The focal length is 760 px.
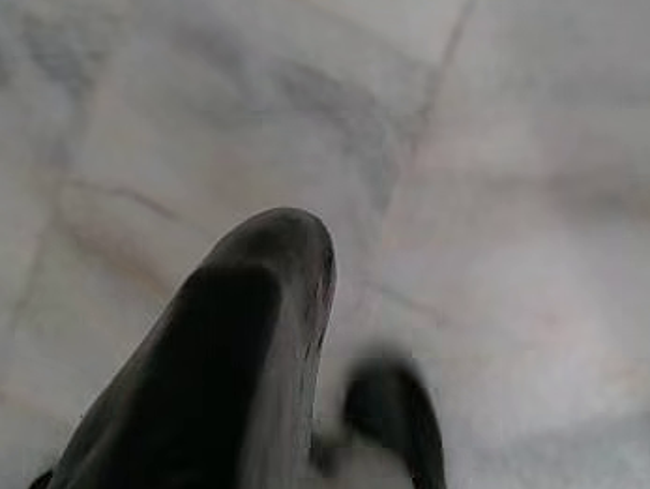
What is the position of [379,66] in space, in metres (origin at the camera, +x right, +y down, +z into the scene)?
(0.048, -0.155, 0.648)

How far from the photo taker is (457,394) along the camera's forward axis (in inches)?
24.91

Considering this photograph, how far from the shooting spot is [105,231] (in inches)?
26.76

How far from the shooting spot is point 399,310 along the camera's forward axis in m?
0.641

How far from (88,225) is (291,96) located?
21.2 centimetres

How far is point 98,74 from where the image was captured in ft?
2.246

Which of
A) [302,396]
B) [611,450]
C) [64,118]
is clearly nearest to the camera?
[302,396]

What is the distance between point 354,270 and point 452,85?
18.0 centimetres

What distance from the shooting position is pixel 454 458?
25.03 inches

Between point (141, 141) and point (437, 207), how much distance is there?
0.267m

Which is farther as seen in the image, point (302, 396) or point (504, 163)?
point (504, 163)

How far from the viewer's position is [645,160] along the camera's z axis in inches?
24.32

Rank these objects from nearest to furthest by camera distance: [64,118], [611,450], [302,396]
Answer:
[302,396] → [611,450] → [64,118]

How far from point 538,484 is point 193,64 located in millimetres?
465

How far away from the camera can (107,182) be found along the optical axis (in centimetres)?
68.0

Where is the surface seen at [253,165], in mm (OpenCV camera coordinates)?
(-61, -69, 661)

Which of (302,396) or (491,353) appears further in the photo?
(491,353)

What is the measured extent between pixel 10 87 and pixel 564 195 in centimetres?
50.3

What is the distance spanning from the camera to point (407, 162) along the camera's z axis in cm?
64.3

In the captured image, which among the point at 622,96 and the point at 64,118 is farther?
the point at 64,118

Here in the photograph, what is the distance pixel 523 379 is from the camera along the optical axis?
2.059ft

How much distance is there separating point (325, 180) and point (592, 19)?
0.270 m

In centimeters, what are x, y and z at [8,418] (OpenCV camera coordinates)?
(-27.5, 15.1, 69.1)
